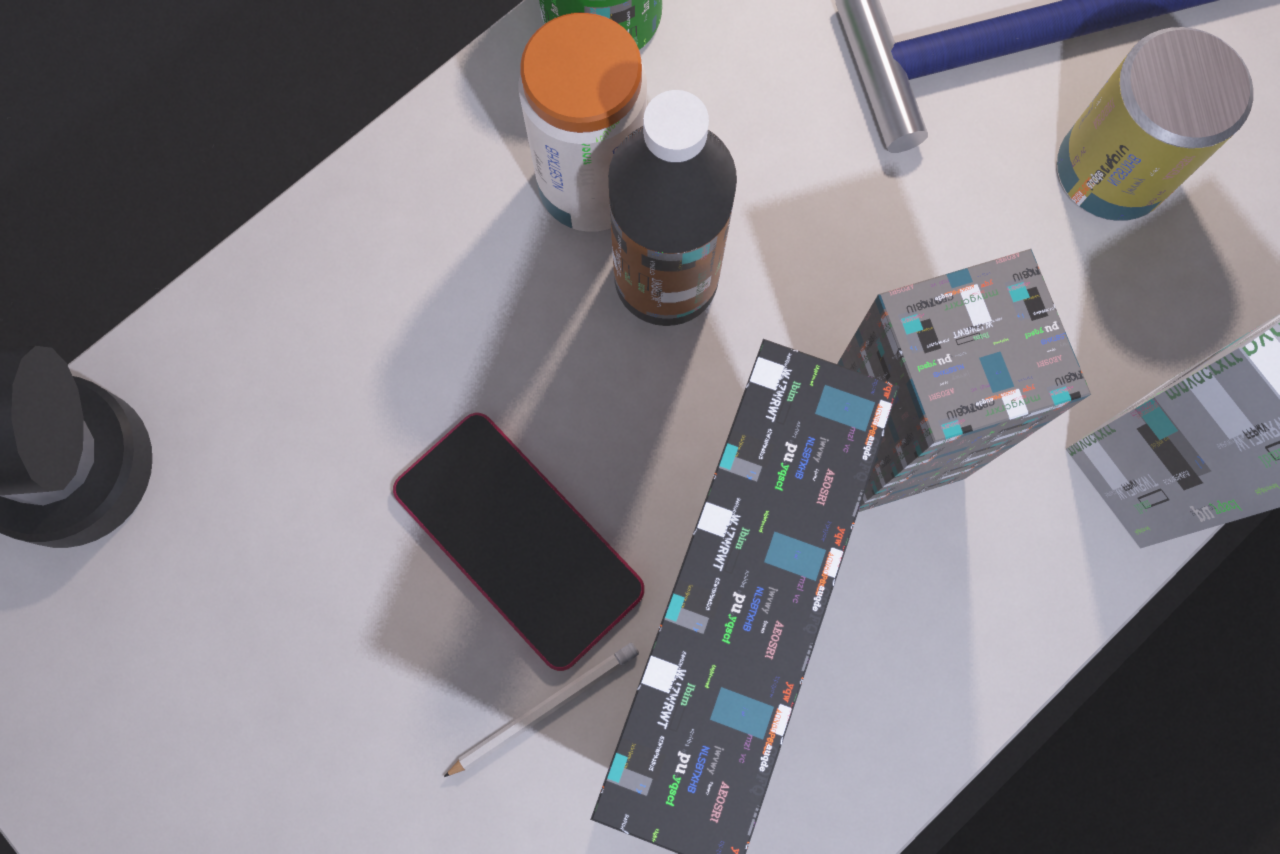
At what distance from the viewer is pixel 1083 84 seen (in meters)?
0.77

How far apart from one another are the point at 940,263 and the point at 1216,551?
1.05 meters

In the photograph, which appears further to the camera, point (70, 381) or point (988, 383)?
point (70, 381)

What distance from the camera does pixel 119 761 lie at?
0.67 meters

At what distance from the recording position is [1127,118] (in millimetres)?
651

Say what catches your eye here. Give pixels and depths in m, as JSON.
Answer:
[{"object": "pencil", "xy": [544, 709], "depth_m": 0.670}, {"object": "box", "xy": [963, 372], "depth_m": 0.511}]

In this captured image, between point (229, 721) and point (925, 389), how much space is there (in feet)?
1.45

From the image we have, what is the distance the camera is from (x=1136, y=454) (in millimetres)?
638

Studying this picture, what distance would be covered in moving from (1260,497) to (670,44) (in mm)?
454

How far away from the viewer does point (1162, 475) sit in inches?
24.64

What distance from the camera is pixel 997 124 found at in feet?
2.50

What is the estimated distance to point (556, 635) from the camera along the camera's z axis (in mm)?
679

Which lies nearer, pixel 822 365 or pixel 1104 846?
pixel 822 365

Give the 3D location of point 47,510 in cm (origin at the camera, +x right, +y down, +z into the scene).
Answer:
(-33.9, 4.8, 66.9)

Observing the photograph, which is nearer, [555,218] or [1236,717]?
[555,218]

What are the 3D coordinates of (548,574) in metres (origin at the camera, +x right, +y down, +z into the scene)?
(-0.054, 0.087, 0.687)

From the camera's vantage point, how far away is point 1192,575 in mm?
1560

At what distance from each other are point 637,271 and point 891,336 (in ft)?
0.59
